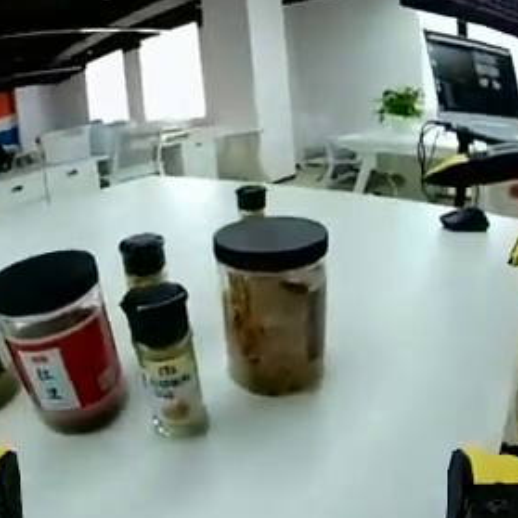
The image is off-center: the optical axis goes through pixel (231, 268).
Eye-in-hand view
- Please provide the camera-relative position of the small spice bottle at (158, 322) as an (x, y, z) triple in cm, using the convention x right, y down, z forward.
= -4.4, 3.1, 22.7
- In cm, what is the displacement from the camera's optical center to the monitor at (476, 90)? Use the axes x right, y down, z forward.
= 62.7, -46.2, 79.2
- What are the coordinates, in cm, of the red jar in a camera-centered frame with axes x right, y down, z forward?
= -11.7, 1.8, 22.8
